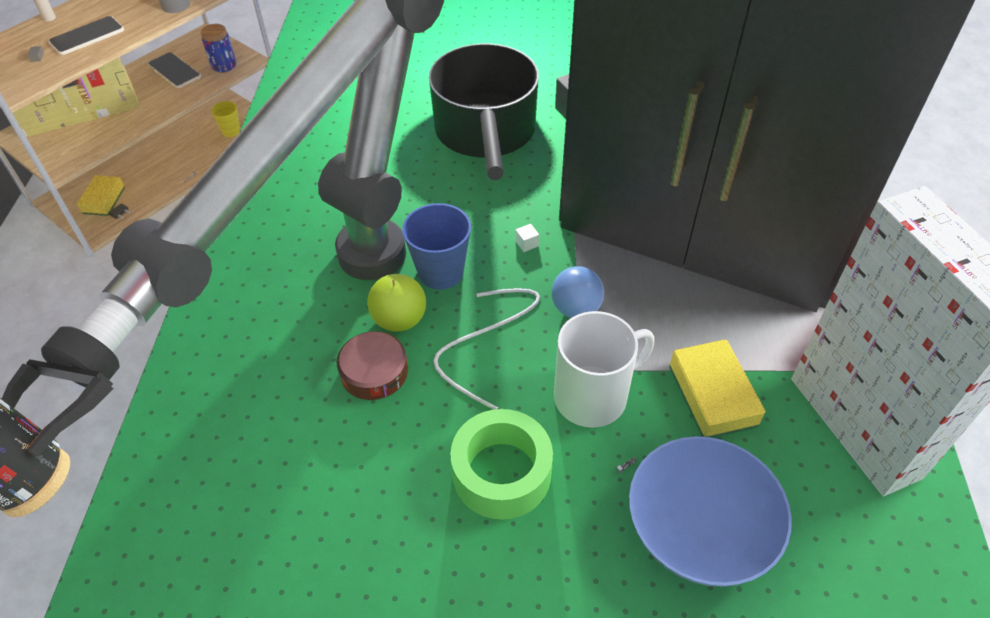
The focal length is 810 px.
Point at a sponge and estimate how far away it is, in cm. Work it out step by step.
Position in the image: (716, 388)
Endpoints: (696, 345), (736, 431)
Span in the image = √((736 − 696)² + (431 − 345)²) = 95 px
Actual span ≈ 11.3 cm
Depth = focal length × actual span / span in the image = 810 × 11.3 / 95 = 96.3 cm
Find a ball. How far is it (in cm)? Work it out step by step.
Position in the image: (577, 291)
Endpoints: (552, 297), (602, 284)
Span in the image = √((602 − 552)² + (297 − 284)²) = 52 px
Actual span ≈ 6.4 cm
Depth = focal length × actual span / span in the image = 810 × 6.4 / 52 = 99.7 cm
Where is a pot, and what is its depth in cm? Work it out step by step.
Position in the image: (484, 87)
Endpoints: (434, 62), (532, 134)
Span in the image = √((532 − 434)² + (134 − 62)²) = 122 px
Actual span ≈ 19.4 cm
Depth = focal length × actual span / span in the image = 810 × 19.4 / 122 = 128.8 cm
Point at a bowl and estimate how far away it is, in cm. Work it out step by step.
Position in the image: (710, 511)
Endpoints: (630, 511), (790, 511)
Span in the image = 790 − 630 = 160 px
Actual span ≈ 16.3 cm
Depth = focal length × actual span / span in the image = 810 × 16.3 / 160 = 82.5 cm
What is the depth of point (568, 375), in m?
0.902
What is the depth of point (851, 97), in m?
0.830
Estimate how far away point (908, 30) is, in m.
0.758
